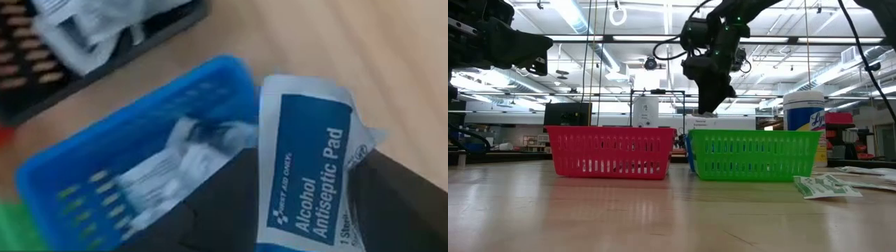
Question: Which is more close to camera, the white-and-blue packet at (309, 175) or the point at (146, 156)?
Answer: white-and-blue packet at (309, 175)

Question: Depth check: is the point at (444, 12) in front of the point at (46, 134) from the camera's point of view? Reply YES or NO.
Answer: YES

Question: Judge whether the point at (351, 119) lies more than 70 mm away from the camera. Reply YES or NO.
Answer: YES

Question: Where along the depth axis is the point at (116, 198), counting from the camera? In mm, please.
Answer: 236

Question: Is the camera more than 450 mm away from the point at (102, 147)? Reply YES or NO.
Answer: NO

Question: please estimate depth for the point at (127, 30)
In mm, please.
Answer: 226

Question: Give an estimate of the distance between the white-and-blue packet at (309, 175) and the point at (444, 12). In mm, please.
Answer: 147

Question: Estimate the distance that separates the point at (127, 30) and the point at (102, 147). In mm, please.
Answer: 65

